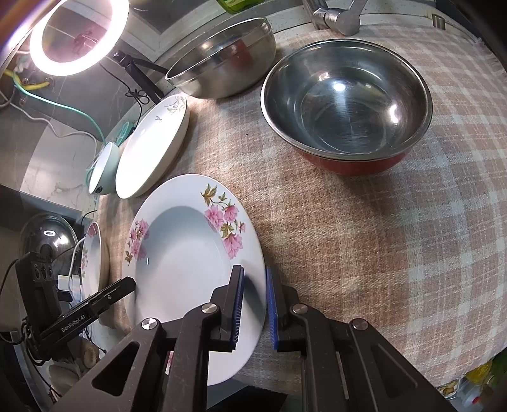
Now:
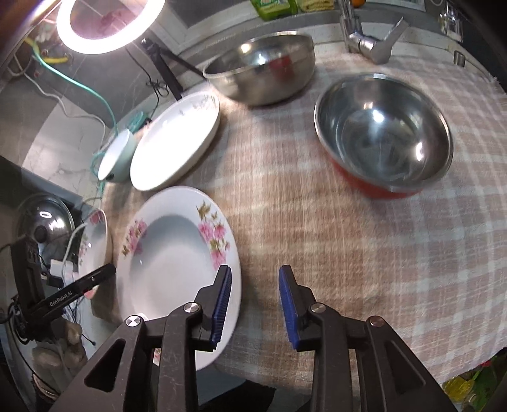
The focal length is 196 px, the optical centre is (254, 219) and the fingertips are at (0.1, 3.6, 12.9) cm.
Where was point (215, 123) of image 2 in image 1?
[183, 124]
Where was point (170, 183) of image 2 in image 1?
[145, 190]
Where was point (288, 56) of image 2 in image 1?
[242, 41]
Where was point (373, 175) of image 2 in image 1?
[342, 151]
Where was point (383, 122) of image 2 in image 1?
[348, 90]
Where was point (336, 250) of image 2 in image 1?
[307, 240]
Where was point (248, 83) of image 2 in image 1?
[209, 77]
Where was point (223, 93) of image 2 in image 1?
[187, 91]
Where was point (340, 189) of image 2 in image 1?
[308, 171]
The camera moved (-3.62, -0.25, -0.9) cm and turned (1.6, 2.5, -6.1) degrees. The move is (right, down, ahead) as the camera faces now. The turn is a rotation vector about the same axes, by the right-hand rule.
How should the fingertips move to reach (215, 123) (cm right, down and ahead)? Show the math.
In image 1: (183, 124)
Lens distortion: too large to triangulate
Depth ≈ 22.0 cm
Right of the camera ≈ -4.8 cm
Down from the camera ≈ -11.9 cm
From the fingertips = (right, down, depth) − fingertips = (-4.8, -11.9, 22.0) − (0.1, 3.6, 12.9) = (-4.9, -15.5, 9.1) cm
Between the fingers? no
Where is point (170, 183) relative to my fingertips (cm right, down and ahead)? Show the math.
In image 1: (145, 190)
Lens distortion: too large to triangulate
Depth ≈ 22.8 cm
Right of the camera ≈ -10.7 cm
Down from the camera ≈ -4.6 cm
From the fingertips = (right, down, depth) − fingertips = (-10.7, -4.6, 22.8) − (0.1, 3.6, 12.9) = (-10.8, -8.2, 9.9) cm
Between the fingers? no
